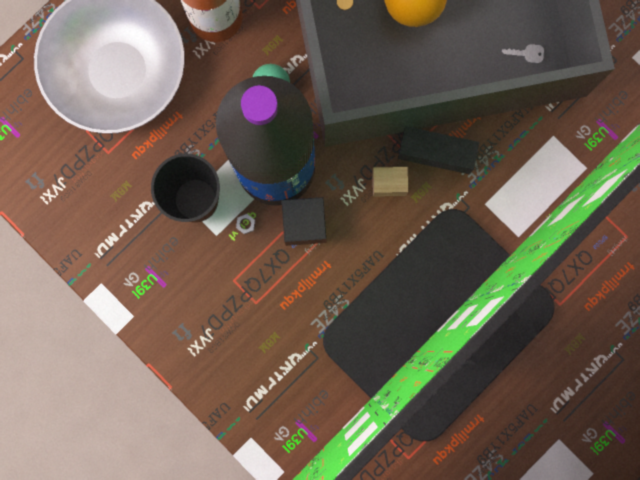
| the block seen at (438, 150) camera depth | 117.5 cm |
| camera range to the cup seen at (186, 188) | 120.2 cm |
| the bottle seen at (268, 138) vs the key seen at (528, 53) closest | The bottle |
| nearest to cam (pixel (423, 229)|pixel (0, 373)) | Pixel (423, 229) |
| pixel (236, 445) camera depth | 117.7 cm |
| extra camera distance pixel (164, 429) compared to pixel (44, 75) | 83.9 cm |
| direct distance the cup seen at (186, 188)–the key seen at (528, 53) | 41.3 cm |
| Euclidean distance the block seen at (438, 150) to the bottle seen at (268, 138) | 29.6 cm |
